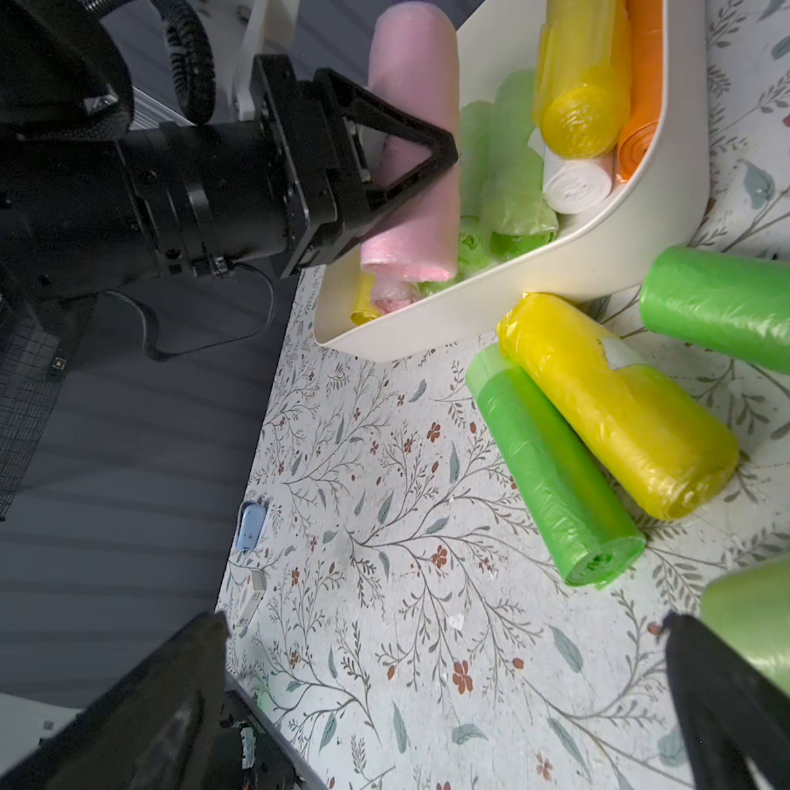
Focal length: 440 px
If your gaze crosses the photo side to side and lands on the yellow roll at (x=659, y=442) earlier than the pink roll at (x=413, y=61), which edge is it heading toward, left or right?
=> left
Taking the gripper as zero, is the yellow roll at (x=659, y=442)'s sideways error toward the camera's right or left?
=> right
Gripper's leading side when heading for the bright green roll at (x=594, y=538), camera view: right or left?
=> right
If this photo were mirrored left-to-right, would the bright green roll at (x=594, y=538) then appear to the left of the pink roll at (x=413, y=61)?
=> yes
